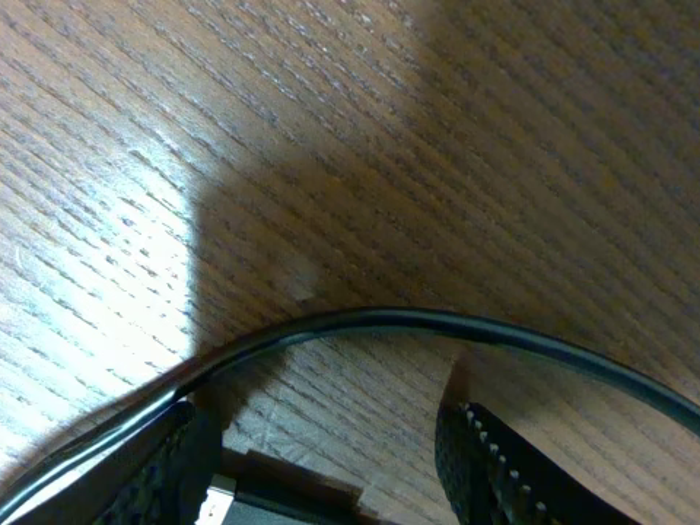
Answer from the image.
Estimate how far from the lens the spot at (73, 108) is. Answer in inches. I'd estimate 3.0 inches.
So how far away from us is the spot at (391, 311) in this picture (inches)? 3.5 inches from the camera.
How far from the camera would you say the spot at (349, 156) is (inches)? Estimated at 3.2 inches.
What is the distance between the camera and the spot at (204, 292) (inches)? I'd estimate 3.4 inches.
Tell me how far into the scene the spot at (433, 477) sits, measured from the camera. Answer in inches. That's 4.1 inches.
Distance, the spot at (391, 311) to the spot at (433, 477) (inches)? About 1.6 inches apart.
